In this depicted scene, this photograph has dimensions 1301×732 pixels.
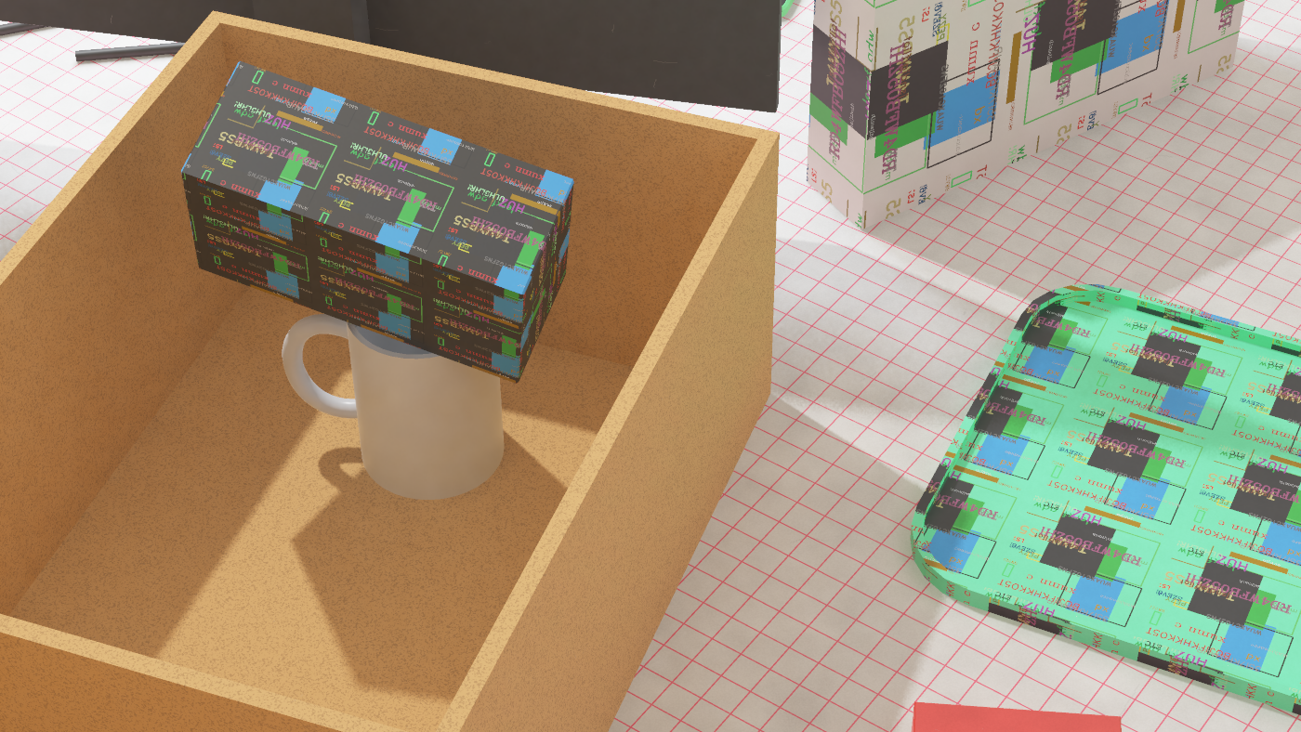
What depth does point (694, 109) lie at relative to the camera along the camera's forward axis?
151.3 centimetres

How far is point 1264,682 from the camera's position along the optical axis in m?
1.175

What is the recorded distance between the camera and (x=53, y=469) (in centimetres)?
122.9

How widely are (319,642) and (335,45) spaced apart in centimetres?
29.6

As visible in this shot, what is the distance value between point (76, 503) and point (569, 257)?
274 mm

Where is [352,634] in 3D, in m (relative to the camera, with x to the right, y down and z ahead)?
(-0.140, 0.127, 1.210)

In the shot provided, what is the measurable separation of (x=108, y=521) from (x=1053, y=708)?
1.532ft

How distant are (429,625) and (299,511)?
0.335 ft

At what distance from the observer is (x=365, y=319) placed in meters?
1.206

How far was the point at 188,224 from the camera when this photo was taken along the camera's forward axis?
1306 mm

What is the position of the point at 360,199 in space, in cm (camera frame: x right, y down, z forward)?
(-12.9, -7.4, 114.2)

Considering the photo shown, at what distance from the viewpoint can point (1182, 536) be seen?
49.32 inches

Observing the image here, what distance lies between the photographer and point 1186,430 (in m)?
1.307

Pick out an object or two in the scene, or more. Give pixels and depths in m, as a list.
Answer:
- box (378,220): 1.138 m

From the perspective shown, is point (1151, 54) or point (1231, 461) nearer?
point (1231, 461)

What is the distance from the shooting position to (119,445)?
129.0 cm

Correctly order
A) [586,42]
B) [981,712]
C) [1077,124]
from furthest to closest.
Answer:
[1077,124]
[586,42]
[981,712]

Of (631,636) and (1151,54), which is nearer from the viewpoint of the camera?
(631,636)
